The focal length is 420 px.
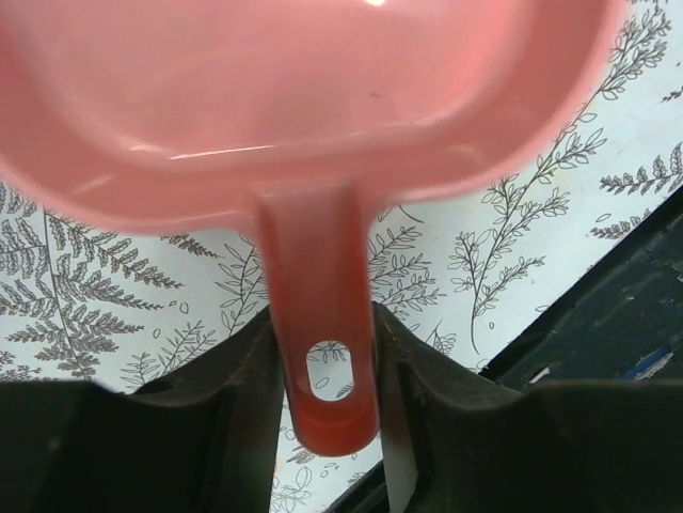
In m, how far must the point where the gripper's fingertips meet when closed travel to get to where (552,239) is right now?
0.085

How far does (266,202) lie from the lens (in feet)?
0.355

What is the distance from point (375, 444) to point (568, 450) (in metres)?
0.198

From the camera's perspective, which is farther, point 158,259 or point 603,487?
point 158,259

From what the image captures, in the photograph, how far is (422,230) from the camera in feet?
0.469

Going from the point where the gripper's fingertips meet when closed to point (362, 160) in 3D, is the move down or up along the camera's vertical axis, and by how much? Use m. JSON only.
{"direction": "up", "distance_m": 0.046}

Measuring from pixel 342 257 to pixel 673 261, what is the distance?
0.482 ft

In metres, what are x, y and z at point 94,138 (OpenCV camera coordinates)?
(-0.064, -0.033, 0.112)

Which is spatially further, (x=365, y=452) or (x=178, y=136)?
(x=365, y=452)

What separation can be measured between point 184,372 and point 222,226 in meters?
0.046

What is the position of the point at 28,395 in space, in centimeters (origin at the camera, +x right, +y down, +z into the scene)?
(-2.5, 1.1, 3.4)

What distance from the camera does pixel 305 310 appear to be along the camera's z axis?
0.120 meters

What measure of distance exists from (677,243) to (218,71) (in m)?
0.180

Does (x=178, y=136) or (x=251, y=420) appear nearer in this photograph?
(x=251, y=420)

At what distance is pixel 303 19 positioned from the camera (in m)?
0.103

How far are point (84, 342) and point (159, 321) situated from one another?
0.030 metres

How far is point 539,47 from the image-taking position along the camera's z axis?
11.1 centimetres

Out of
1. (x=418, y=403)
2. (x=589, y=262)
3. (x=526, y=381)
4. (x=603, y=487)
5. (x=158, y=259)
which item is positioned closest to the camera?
(x=603, y=487)

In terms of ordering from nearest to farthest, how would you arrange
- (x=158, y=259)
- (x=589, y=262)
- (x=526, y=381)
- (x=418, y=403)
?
(x=418, y=403), (x=158, y=259), (x=589, y=262), (x=526, y=381)

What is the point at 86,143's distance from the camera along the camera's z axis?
0.111m

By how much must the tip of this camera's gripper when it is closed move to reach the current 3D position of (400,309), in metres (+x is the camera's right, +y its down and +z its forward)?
(0.028, 0.001, 0.013)

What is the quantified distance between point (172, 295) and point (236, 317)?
24 millimetres

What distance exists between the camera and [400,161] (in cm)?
12.0

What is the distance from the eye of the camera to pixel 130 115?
111mm

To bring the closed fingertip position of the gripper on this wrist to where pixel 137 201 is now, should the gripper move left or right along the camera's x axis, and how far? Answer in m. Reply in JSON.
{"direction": "left", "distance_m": 0.053}

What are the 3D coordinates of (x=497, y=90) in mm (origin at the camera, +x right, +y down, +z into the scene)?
(46, -48, 117)

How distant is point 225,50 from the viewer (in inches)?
4.12
